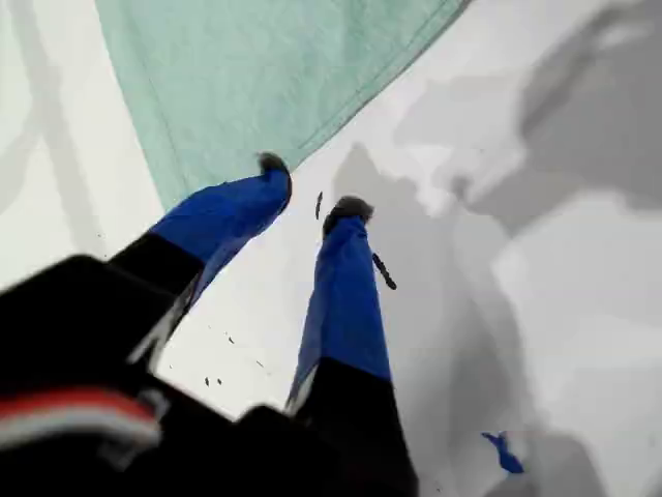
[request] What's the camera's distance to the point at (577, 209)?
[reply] 0.166 meters, roughly.
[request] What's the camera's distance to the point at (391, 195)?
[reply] 0.200 meters, roughly.
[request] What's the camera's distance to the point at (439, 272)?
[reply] 0.194 meters, roughly.
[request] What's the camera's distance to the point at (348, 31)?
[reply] 0.200 meters, roughly.
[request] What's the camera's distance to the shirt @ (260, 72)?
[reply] 0.227 meters, roughly.
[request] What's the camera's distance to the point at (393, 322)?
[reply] 0.207 meters, roughly.
